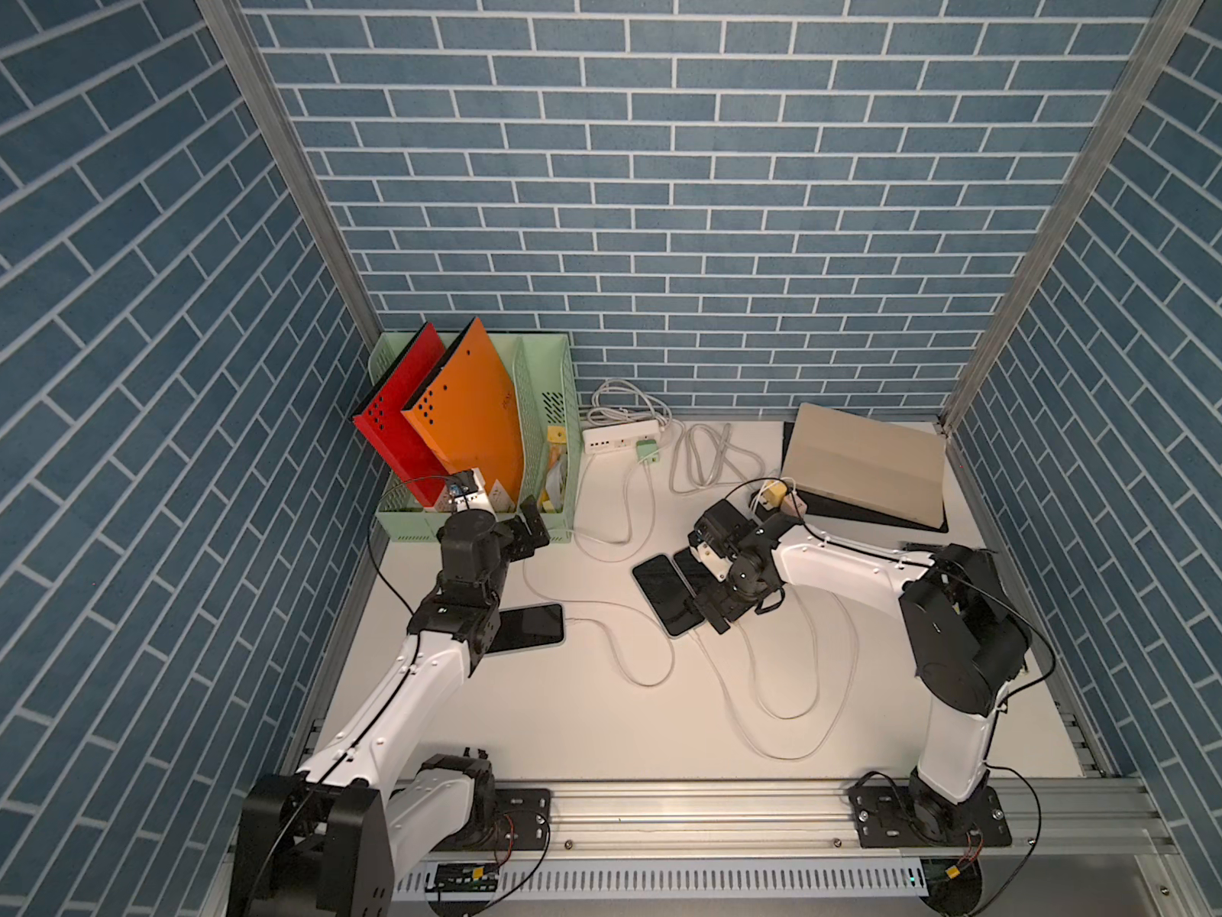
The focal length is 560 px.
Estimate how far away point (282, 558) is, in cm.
83.4
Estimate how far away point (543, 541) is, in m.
0.788
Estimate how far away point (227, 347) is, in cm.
73.2
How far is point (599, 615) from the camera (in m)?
0.949
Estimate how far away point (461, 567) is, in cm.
62.1
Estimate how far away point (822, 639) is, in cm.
92.0
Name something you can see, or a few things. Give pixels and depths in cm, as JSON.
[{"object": "green file organizer", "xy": [387, 351], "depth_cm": 100.2}, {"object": "red folder", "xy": [383, 417], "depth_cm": 84.0}]
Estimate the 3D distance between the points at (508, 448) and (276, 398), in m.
0.370
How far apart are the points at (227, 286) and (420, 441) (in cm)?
30.3
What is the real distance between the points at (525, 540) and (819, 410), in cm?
74.8
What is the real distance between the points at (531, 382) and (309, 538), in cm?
45.1
